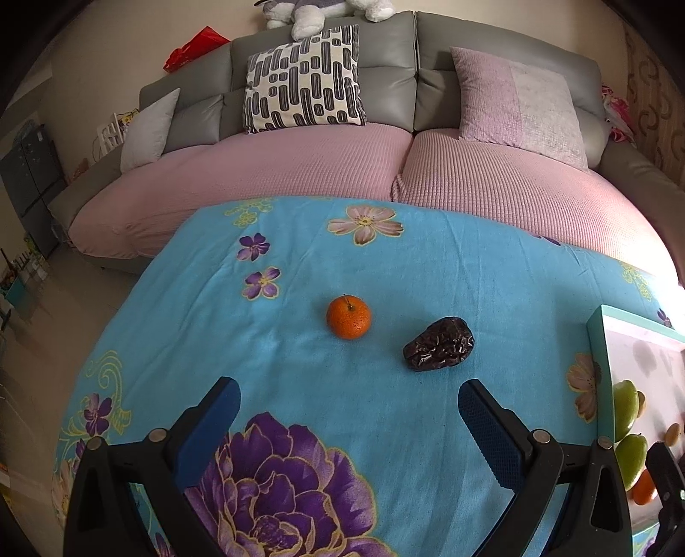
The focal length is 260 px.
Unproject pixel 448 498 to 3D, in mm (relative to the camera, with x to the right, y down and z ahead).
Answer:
(65, 126, 126)

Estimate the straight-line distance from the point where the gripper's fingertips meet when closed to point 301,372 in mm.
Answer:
75

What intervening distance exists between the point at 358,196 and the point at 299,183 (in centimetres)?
10.6

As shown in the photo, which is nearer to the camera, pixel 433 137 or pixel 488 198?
pixel 488 198

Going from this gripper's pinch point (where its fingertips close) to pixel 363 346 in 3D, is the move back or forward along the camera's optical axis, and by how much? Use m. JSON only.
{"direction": "forward", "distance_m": 0.075}

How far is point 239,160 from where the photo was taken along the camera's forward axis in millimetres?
514

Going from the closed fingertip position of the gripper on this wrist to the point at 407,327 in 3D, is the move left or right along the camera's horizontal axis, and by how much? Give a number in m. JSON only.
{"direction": "right", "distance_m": 0.050}

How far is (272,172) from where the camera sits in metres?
0.445

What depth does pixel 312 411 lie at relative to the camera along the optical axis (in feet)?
0.572

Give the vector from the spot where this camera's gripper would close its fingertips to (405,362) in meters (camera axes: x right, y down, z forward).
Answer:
(0.045, 0.011, 0.064)

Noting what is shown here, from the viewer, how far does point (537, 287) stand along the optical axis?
0.737 ft

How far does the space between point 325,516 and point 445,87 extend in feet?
3.194

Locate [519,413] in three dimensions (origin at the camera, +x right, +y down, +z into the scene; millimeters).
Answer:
(131, 84, 155)

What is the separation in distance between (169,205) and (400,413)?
63.7 centimetres

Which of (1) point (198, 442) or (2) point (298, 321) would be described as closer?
(1) point (198, 442)

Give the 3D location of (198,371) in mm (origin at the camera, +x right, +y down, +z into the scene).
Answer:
(-127, 59, 194)

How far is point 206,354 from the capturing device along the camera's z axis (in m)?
0.205

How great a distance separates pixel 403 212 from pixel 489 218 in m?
0.143

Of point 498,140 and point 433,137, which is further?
point 433,137

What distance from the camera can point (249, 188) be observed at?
1.405 ft

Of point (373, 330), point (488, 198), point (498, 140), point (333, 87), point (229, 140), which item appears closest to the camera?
point (373, 330)

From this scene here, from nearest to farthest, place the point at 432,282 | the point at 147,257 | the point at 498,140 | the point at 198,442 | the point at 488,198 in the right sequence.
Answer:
the point at 198,442
the point at 432,282
the point at 488,198
the point at 498,140
the point at 147,257

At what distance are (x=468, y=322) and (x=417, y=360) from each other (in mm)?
67

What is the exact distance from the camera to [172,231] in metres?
0.504

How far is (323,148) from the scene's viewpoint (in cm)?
49.7

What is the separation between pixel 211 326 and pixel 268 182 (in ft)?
1.034

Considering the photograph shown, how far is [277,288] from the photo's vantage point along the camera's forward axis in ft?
0.814
